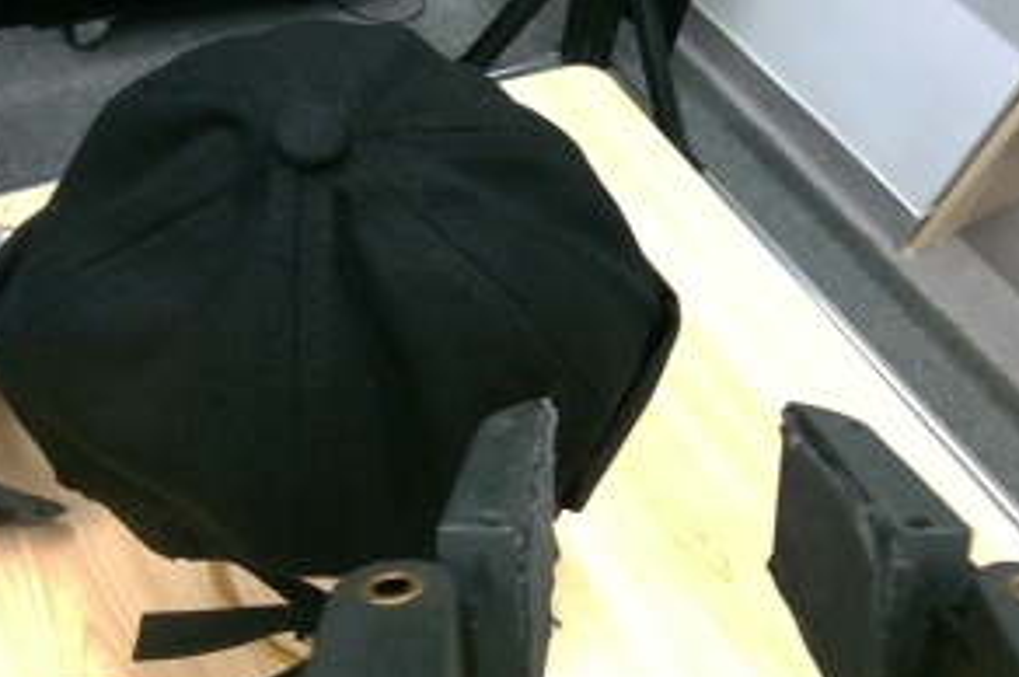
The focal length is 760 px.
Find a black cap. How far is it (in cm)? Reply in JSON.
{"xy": [322, 266], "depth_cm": 16.7}
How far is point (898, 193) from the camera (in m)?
1.494
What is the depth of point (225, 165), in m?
0.170
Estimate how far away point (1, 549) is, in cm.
34.7
